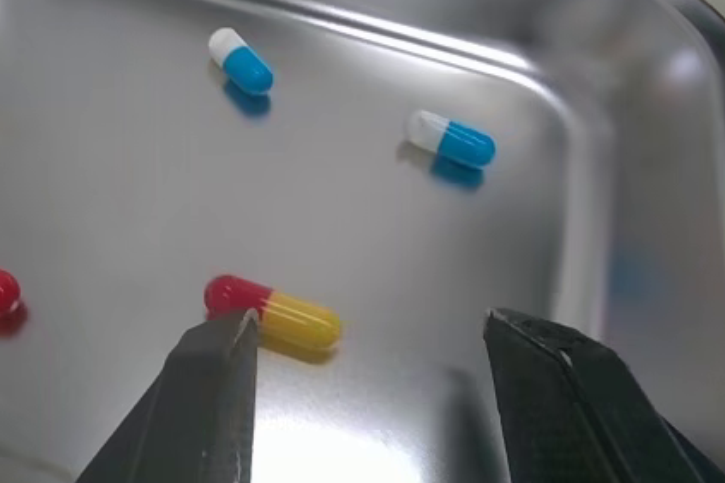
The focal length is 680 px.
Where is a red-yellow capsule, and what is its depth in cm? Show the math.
Position in the image: (295, 321)
Edges: (207, 290), (338, 336)
Size in the image = √((338 - 207)² + (336 - 290)²) = 139 px
Actual size ≈ 2.3 cm
Distance = focal length × actual size / size in the image = 680 × 2.3 / 139 = 11.3 cm
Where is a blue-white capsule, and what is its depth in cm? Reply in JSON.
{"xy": [230, 52], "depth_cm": 14.4}
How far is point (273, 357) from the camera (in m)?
0.11
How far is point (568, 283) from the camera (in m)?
0.12
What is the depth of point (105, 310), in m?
0.11
